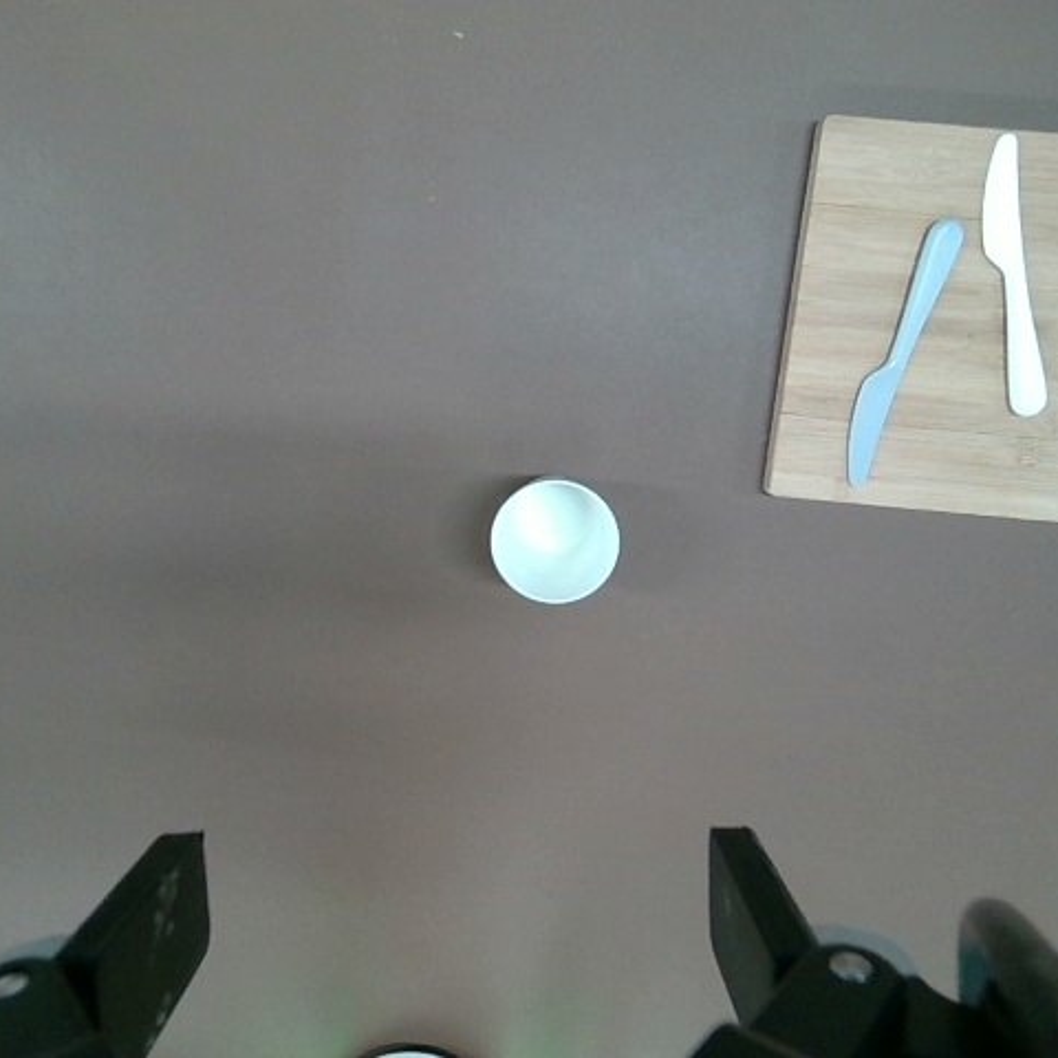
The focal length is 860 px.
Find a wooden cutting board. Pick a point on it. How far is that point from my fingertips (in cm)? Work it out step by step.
Where the fingertips would meet: pixel (457, 842), depth ~ 16.4 cm
Wooden cutting board: pixel (995, 331), depth ~ 54.4 cm
Forward = object depth - fingertip depth = 54.4 - 16.4 = 38.0 cm
Right of the fingertips ~ 32.0 cm
Down from the fingertips ~ -18.9 cm
Straight-line distance = sqrt(forward**2 + right**2 + down**2) = sqrt(38.0**2 + 32.0**2 + (-18.9)**2) = 53.2 cm
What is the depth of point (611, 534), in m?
0.524
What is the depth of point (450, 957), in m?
0.665
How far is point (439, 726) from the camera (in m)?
0.623
